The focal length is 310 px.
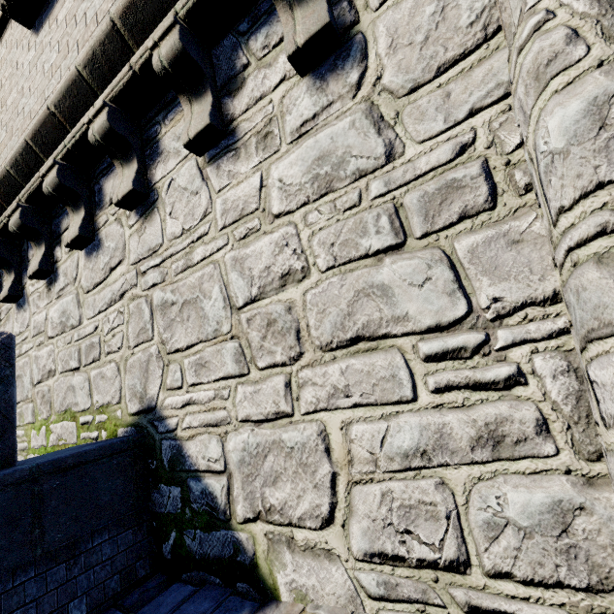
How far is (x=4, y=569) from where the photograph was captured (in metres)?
1.78

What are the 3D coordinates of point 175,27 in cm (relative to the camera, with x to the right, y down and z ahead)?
(-96, -204, 227)

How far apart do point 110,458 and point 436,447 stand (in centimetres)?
235

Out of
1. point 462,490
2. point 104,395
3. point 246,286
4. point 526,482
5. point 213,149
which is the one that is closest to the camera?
point 526,482

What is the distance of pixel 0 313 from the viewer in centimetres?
472

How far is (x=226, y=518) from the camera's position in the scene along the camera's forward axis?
2.10 m

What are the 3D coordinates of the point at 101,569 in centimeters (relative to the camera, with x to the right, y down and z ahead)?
(-144, 184, 219)

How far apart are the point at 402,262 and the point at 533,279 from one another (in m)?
0.56

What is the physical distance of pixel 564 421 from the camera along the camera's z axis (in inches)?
48.1

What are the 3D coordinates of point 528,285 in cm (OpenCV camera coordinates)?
(94, -9, 131)

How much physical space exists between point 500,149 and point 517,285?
624mm

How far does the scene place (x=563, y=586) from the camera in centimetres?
119

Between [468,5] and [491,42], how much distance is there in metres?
0.26

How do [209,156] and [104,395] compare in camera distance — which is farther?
[104,395]

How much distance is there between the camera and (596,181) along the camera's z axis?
1.02 meters

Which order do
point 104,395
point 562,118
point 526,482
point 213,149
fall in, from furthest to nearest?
point 104,395
point 213,149
point 526,482
point 562,118

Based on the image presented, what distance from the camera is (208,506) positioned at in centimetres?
220

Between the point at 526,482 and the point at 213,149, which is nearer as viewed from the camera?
the point at 526,482

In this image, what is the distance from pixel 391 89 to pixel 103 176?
3121 mm

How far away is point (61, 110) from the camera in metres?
3.12

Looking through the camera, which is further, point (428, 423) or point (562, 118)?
point (428, 423)

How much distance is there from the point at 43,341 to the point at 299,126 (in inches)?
158

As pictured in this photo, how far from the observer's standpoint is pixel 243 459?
80.9 inches
